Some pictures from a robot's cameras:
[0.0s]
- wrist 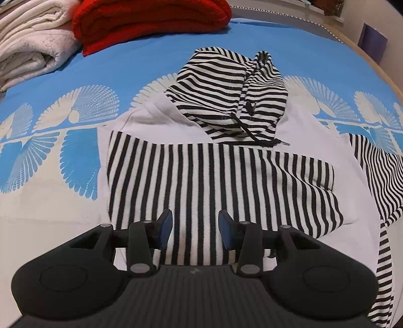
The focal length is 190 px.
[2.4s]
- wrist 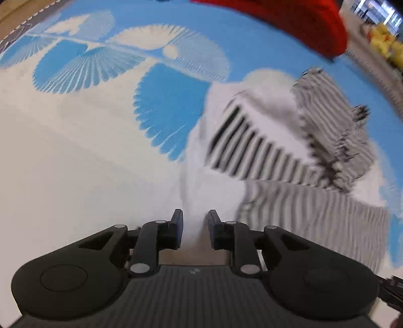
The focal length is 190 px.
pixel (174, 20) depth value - 37.6 centimetres
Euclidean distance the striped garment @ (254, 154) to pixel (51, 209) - 27.7 centimetres
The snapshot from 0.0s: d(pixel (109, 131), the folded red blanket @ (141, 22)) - 49.7 centimetres
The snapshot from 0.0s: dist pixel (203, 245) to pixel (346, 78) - 71.4 centimetres
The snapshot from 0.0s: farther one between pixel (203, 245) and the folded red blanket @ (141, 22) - the folded red blanket @ (141, 22)
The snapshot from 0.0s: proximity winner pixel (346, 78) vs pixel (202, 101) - pixel (202, 101)
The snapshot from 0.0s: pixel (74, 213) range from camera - 25.3 centimetres
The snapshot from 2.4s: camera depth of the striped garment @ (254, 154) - 24.8 centimetres
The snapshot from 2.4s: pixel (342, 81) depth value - 44.0 centimetres
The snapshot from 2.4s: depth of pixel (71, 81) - 25.0 centimetres
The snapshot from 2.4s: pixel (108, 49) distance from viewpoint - 29.3 centimetres
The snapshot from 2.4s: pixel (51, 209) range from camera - 17.7 centimetres
